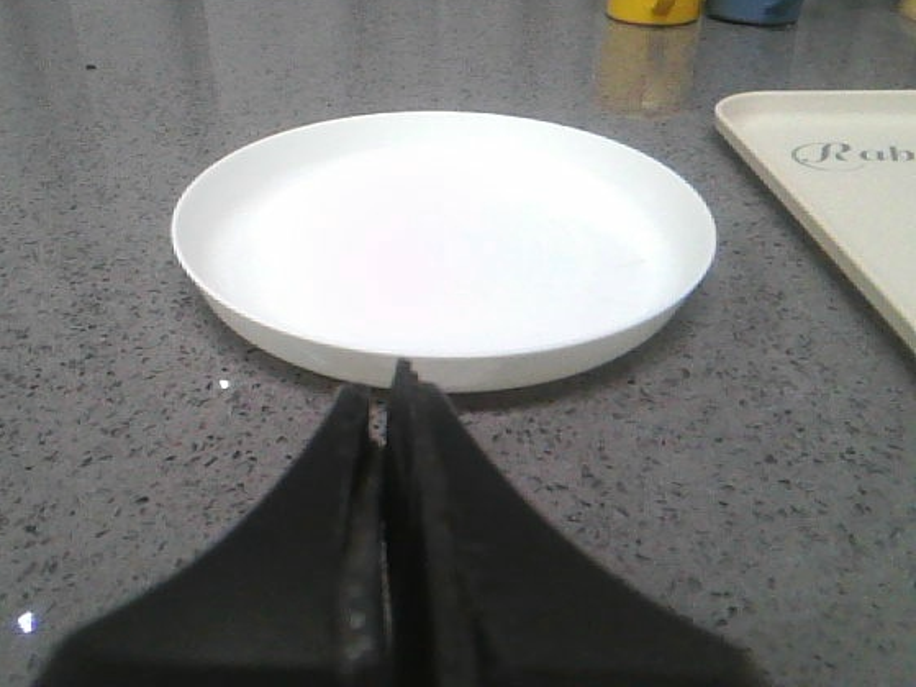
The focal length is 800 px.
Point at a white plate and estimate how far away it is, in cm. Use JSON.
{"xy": [498, 251], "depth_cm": 28.7}
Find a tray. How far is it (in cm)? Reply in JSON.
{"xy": [834, 153], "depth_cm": 36.1}
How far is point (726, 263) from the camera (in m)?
0.281
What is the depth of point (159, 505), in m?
0.185
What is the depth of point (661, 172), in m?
0.301
